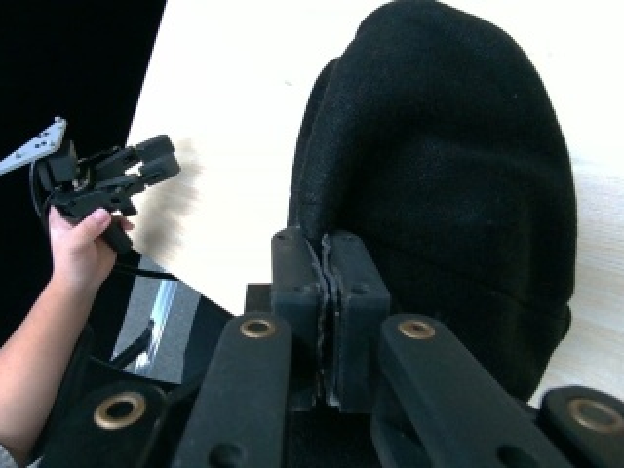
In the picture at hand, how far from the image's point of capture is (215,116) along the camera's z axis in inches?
19.35

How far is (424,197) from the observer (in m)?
0.13

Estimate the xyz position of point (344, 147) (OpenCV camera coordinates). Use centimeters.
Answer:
(0.8, -2.2, 11.0)

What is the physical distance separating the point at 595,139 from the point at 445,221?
188mm

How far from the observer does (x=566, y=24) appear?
0.904ft

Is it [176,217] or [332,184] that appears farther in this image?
[176,217]

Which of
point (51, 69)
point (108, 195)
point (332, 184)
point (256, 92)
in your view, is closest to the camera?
point (332, 184)

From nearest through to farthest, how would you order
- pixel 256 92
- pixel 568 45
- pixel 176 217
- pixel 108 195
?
pixel 568 45
pixel 108 195
pixel 256 92
pixel 176 217

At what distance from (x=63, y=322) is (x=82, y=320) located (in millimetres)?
28

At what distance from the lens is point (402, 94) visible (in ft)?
0.37

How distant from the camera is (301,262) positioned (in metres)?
0.09

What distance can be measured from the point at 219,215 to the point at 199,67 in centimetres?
20.9

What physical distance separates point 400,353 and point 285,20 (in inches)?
17.48

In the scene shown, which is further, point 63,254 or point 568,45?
point 63,254

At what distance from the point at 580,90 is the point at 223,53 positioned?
14.92 inches

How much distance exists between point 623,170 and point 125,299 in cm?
145.5

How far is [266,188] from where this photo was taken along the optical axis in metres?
0.42

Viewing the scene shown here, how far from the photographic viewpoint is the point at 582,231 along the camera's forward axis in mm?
255

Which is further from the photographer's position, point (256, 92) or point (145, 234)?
point (145, 234)

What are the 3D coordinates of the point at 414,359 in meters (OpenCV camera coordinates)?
(0.015, 0.019, 0.066)

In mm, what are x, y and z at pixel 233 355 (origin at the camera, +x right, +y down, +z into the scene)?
(-12, 19, 64)

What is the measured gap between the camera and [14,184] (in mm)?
1099

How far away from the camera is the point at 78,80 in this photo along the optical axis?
1130 mm
